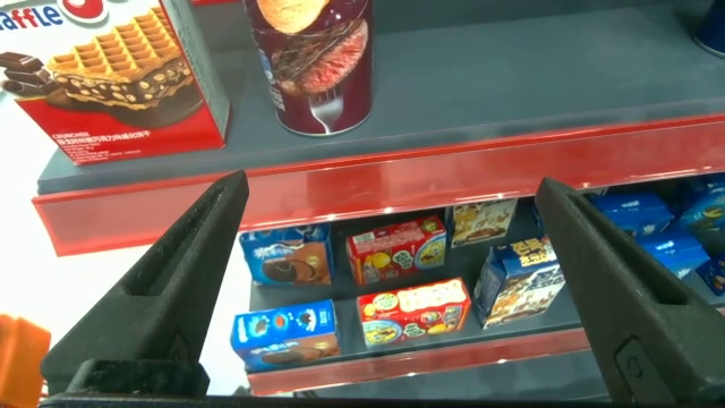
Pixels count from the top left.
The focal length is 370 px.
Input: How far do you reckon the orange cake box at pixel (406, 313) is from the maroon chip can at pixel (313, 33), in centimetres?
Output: 34cm
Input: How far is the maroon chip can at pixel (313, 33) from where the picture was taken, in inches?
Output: 7in
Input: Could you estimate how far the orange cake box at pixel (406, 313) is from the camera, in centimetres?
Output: 44cm
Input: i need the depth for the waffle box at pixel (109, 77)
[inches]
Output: 7in
